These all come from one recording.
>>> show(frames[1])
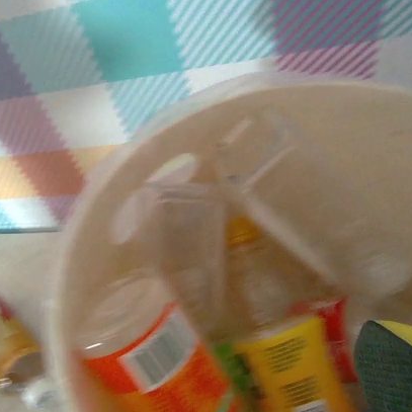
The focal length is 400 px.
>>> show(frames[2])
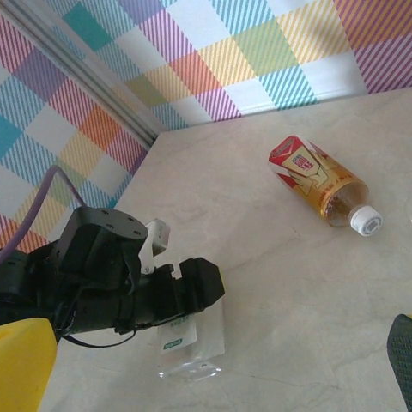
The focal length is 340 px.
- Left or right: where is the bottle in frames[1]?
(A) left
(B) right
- A
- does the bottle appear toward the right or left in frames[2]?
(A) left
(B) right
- B
